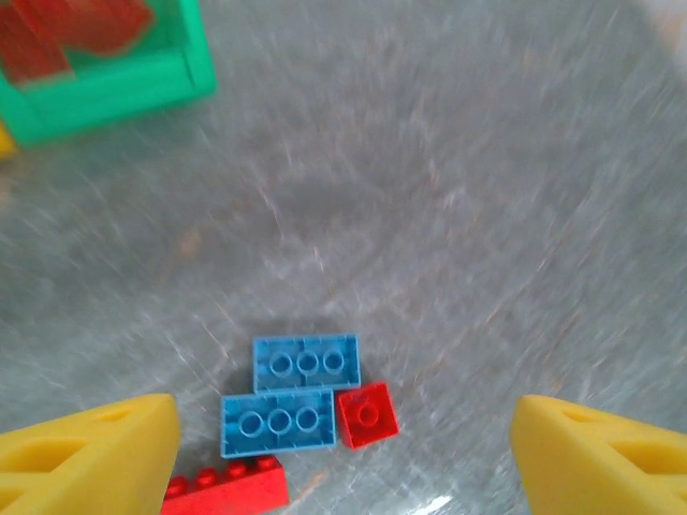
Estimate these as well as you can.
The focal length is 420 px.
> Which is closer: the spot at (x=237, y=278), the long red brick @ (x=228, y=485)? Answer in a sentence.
Of the two, the spot at (x=237, y=278) and the long red brick @ (x=228, y=485), the one nearest the camera is the long red brick @ (x=228, y=485).
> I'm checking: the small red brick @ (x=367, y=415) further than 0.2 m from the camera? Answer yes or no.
yes
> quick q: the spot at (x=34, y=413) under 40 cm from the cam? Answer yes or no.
yes
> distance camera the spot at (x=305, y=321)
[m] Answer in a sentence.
The distance from the camera to the spot at (x=305, y=321) is 0.28 m.
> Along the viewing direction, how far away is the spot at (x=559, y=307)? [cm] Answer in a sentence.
The camera is separated from the spot at (x=559, y=307) by 34 cm.
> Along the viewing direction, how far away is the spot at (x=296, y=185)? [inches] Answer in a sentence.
The camera sees the spot at (x=296, y=185) at a depth of 12 in.
